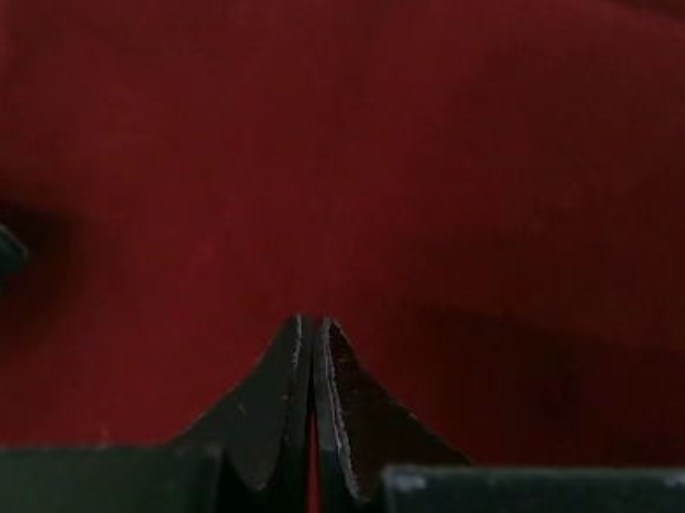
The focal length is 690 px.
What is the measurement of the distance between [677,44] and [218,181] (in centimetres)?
12.7

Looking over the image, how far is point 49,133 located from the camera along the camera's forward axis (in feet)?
0.739

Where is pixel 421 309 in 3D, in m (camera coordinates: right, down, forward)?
(0.021, 0.014, 0.183)

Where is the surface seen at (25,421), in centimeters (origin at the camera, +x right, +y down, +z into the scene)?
(-10.8, 5.6, 23.1)

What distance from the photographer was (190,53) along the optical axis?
208mm

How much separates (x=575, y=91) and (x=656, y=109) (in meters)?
0.018

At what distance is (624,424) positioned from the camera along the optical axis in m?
0.166

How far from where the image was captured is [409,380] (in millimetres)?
186

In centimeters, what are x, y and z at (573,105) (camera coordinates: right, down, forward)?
(5.5, -3.6, 16.6)

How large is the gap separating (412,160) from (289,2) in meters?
0.060

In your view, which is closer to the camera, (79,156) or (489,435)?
(489,435)

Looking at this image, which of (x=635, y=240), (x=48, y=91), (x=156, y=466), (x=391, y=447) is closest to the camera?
(x=156, y=466)

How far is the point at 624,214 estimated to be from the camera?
0.536 ft

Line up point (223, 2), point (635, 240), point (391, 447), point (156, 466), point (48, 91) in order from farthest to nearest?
point (48, 91) → point (223, 2) → point (635, 240) → point (391, 447) → point (156, 466)

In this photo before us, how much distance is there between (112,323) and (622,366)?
153 mm

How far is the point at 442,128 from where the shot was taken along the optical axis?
7.04 inches

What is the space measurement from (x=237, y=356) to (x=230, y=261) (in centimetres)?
2.9

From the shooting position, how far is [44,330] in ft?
0.750

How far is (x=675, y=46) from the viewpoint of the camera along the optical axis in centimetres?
15.7

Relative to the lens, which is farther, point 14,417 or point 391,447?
point 14,417

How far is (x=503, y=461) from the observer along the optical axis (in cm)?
3.4

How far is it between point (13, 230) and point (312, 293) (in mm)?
110

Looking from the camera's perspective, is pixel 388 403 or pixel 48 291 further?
pixel 48 291
